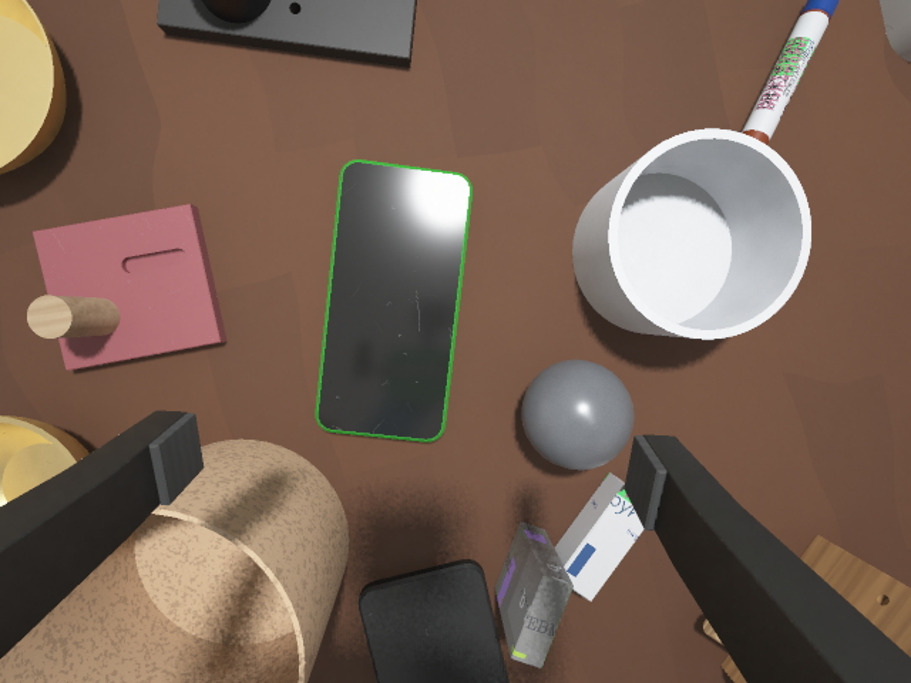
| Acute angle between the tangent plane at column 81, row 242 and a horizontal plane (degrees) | 0° |
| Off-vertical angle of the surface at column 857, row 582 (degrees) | 0° |
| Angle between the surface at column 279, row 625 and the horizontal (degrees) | 0° |
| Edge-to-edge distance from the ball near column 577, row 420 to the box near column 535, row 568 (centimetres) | 5 cm |
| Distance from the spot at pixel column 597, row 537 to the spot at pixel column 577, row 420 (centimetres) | 8 cm |
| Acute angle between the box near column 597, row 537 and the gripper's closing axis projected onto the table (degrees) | 57° |
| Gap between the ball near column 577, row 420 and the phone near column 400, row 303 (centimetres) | 4 cm |
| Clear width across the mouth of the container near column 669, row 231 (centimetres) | 9 cm |
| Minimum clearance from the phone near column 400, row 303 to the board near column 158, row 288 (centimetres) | 5 cm |
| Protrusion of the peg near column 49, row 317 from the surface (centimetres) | 3 cm |
